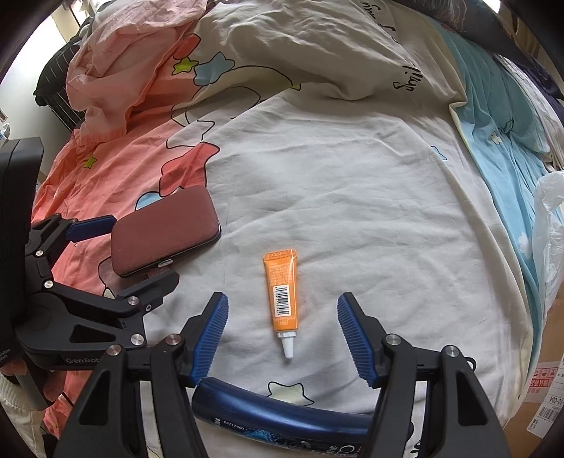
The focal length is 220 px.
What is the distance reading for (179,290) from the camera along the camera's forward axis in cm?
16.0

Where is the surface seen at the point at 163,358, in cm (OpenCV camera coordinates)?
(-4.5, 4.4, 6.4)

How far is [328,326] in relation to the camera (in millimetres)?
137

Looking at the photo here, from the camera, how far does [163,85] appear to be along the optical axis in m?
0.221

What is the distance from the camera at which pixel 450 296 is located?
0.128m

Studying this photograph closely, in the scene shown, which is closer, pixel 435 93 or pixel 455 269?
pixel 455 269

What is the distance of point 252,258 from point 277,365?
8.1 centimetres

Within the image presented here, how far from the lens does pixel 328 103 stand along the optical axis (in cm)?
21.8

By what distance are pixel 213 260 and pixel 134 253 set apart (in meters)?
0.072

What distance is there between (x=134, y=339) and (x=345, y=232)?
0.506ft

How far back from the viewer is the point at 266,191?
0.588ft

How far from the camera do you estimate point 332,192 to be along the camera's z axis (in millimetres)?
172

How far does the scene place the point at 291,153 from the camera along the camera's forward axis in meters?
0.193

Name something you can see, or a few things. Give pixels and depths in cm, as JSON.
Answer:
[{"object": "small orange plastic tube", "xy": [281, 298], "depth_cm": 14.1}]

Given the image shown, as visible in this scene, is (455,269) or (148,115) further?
(148,115)

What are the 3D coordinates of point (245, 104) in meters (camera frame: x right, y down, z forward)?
(-0.048, -0.177, 0.237)

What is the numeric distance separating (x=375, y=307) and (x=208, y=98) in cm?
31.5
